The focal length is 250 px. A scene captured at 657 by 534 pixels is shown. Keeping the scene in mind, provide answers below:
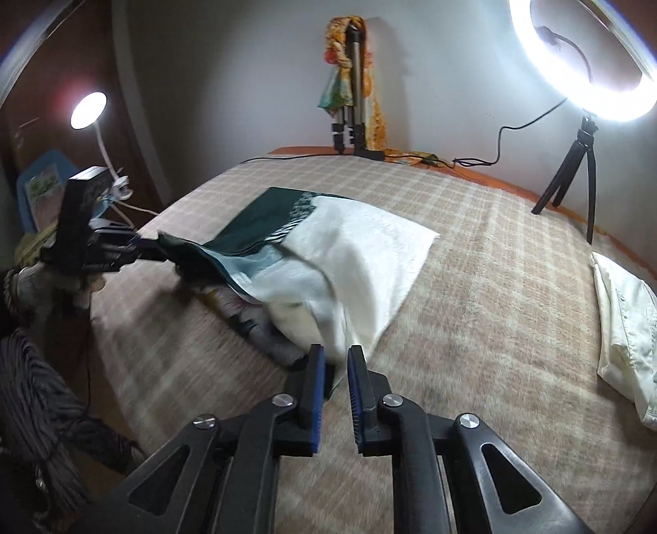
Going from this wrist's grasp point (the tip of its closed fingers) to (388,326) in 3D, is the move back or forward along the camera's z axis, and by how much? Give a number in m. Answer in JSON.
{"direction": "forward", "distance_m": 0.066}

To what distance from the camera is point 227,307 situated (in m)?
0.22

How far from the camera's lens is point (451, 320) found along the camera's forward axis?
0.19m

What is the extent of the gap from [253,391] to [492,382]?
0.588 feet

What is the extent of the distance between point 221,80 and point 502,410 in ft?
3.35

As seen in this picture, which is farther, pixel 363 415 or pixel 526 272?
pixel 526 272

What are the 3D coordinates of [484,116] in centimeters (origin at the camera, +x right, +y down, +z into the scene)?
(28.7, -31.0, 32.9)

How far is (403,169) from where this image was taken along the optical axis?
422 millimetres

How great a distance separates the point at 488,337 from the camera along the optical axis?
174mm

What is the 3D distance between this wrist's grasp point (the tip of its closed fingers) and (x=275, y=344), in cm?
7.7

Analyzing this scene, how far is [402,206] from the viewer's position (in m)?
0.33

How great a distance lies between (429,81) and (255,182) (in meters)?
0.40

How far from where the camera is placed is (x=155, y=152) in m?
1.11

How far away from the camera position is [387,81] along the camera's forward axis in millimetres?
389

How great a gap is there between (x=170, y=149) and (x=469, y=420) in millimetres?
1575

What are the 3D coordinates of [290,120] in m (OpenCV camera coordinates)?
(-0.110, -0.452, 0.597)

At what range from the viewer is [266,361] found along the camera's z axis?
18.8 centimetres

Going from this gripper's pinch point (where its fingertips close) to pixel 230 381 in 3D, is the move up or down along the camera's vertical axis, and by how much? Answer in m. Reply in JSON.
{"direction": "down", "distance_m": 0.040}

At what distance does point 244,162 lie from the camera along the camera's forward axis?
1.836ft

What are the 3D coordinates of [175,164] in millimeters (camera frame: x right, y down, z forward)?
(-860, -667, 1122)

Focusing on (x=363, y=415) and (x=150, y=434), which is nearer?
(x=363, y=415)

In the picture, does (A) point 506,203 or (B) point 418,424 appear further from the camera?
(A) point 506,203

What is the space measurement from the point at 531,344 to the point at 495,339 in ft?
0.13

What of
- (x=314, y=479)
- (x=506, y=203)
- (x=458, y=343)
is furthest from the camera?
(x=506, y=203)

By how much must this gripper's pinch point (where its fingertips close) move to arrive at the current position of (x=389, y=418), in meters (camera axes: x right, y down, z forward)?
(0.018, 0.006, -0.058)

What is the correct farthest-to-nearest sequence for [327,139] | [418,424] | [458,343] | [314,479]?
1. [327,139]
2. [458,343]
3. [314,479]
4. [418,424]

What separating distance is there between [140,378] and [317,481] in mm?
187
